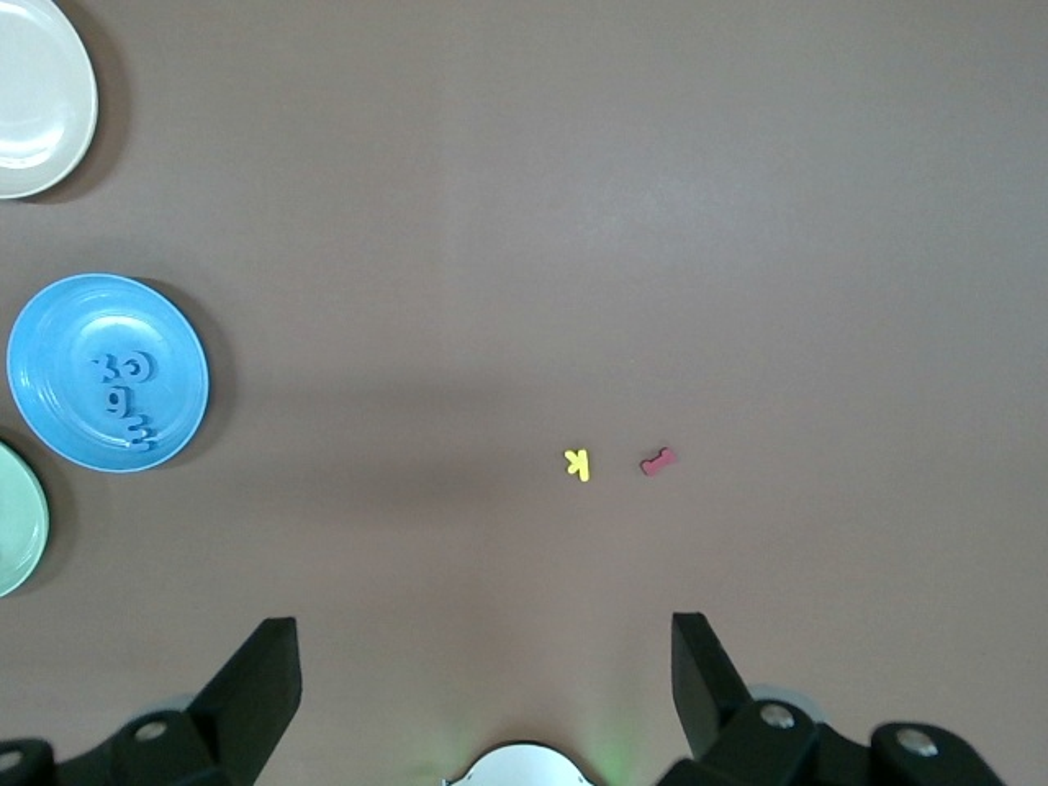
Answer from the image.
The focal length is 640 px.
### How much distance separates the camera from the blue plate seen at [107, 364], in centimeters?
roughly 63.1 cm

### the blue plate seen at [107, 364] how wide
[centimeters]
roughly 19.5 cm

